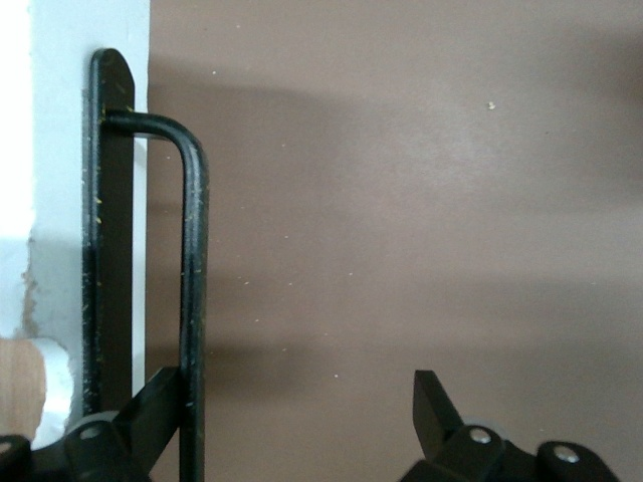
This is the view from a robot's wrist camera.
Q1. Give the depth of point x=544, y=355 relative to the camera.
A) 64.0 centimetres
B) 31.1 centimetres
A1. B)

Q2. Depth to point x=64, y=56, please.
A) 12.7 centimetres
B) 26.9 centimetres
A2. A)

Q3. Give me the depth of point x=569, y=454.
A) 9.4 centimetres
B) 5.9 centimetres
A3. A)

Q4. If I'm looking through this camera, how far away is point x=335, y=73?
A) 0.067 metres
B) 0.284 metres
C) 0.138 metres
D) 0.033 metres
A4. B)

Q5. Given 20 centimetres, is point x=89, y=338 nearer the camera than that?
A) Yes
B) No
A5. A)

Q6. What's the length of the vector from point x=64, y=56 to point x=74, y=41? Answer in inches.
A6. 0.3 inches

